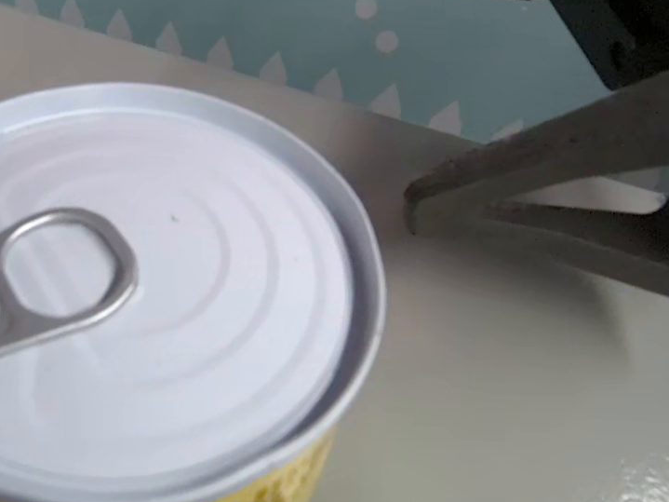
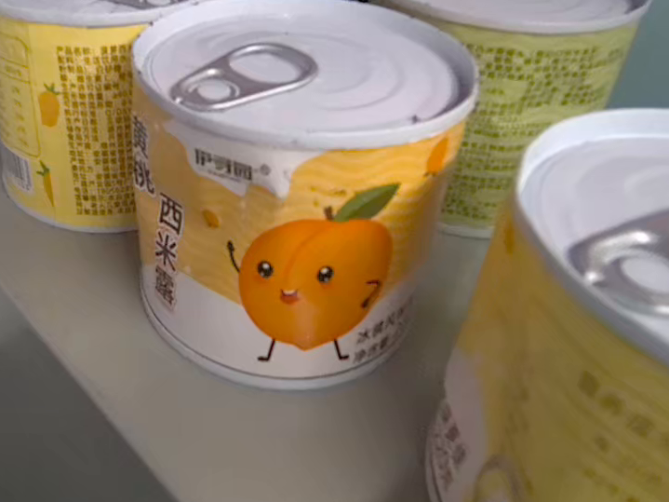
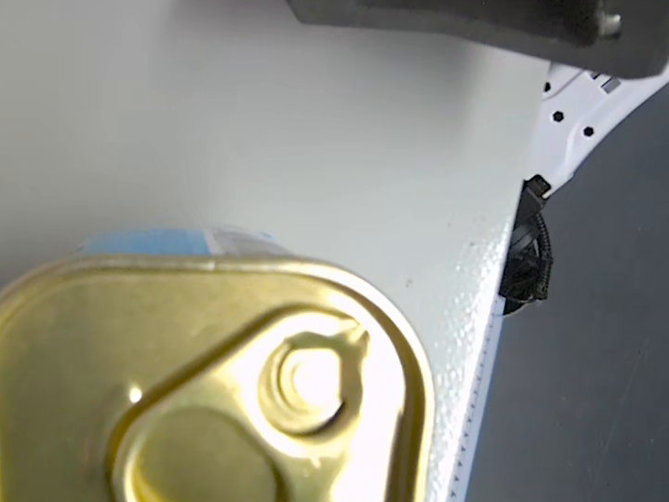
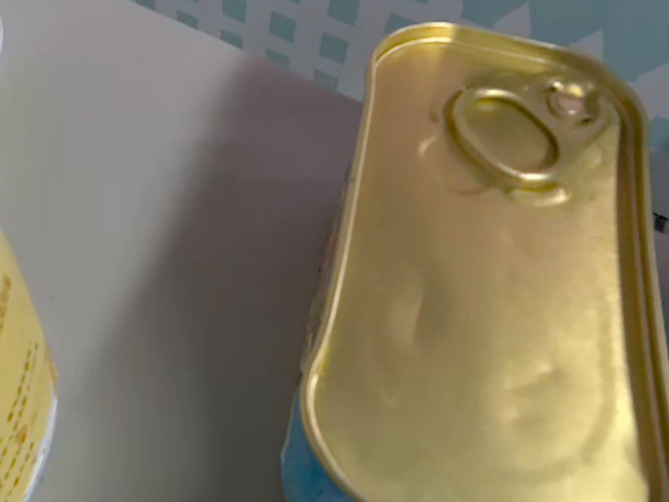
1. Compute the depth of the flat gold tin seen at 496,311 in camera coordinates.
4.5 in
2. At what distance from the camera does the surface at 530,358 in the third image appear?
22.6 in
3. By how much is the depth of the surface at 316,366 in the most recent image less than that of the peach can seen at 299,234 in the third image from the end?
0.8 in
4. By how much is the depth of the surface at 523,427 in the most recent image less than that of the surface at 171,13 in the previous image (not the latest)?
2.5 in
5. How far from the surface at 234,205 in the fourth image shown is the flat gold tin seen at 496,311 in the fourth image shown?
3.3 in
